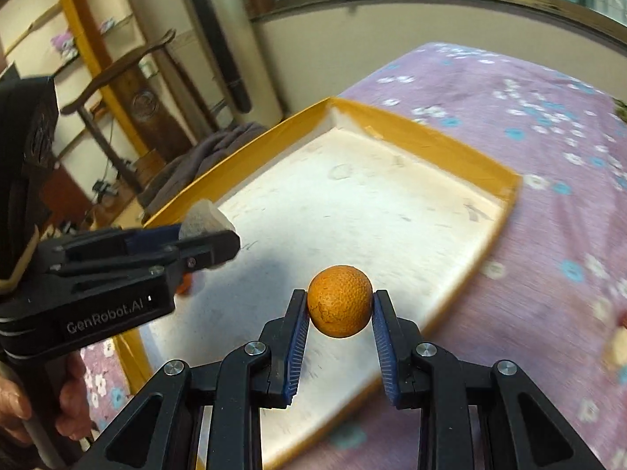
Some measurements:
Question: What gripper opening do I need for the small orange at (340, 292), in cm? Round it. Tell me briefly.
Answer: Best guess: 3 cm.

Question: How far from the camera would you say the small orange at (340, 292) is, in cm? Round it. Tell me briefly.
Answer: Looks like 11 cm.

